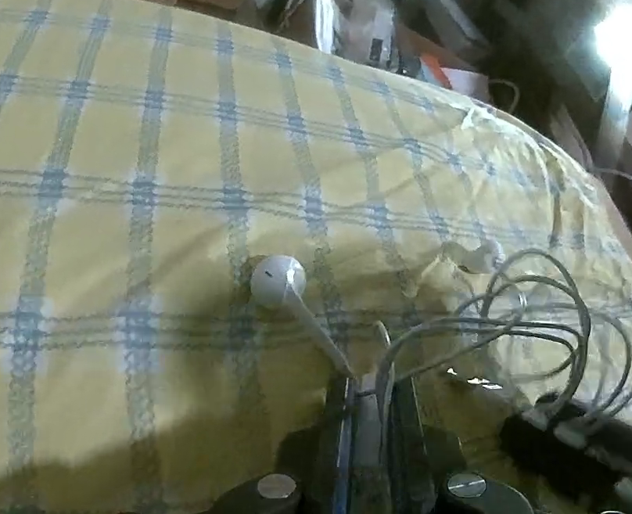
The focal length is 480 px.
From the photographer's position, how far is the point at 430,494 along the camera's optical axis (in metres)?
0.076

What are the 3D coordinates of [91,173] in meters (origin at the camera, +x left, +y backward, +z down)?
(0.069, -0.134, -0.025)

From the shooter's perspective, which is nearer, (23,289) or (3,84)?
(23,289)

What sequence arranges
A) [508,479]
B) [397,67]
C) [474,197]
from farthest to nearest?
[397,67] → [474,197] → [508,479]

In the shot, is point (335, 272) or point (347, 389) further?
point (335, 272)

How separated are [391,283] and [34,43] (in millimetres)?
166

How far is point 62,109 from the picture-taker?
142 millimetres

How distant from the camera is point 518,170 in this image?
0.266 m

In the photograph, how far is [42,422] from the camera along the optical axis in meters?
0.091

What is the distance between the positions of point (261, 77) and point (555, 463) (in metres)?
0.188

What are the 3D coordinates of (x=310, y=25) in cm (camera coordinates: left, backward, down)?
(1.1, -53.8, -28.0)

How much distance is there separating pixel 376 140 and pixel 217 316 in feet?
0.392

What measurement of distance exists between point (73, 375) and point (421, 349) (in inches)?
4.09

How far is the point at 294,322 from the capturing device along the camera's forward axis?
0.449ft

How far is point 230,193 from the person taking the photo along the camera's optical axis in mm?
154

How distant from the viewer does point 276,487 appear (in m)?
0.080

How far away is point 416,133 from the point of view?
23.0cm

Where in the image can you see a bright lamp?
(630, 41)
